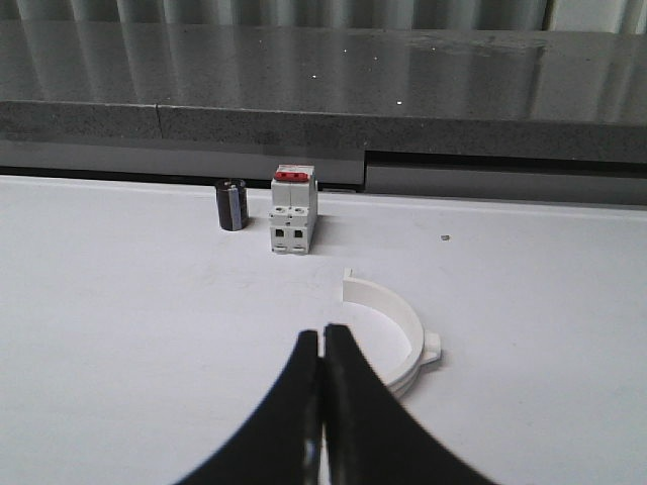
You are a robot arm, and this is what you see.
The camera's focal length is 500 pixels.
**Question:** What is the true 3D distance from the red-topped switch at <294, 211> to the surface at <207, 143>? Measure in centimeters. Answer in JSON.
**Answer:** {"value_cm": 18.0}

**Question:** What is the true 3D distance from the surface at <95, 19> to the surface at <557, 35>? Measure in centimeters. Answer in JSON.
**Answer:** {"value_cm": 98.7}

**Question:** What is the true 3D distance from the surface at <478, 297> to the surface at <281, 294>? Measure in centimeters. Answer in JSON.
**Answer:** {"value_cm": 16.2}

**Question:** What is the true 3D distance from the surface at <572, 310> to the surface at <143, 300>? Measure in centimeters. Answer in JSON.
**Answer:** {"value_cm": 34.2}

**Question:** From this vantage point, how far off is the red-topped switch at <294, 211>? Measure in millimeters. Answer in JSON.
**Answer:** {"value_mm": 447}

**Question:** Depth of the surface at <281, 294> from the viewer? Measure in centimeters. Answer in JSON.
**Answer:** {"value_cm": 41.3}

